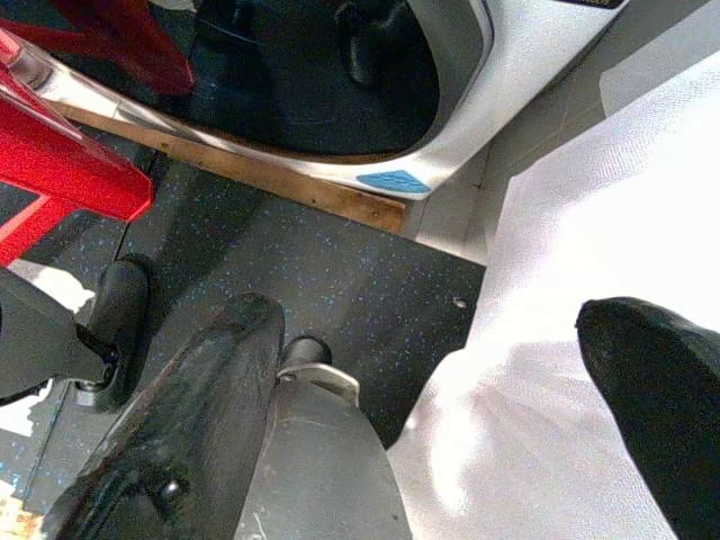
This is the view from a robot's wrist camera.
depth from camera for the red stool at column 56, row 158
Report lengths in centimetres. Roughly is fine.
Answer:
46 centimetres.
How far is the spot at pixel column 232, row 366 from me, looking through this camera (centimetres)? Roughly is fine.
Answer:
7 centimetres.
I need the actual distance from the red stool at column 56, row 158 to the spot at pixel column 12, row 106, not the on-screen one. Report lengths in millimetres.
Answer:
59 millimetres.
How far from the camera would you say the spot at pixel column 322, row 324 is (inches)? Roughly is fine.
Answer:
24 inches.
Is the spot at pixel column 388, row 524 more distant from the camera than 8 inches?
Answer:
No.
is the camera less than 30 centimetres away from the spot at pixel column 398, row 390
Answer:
No.
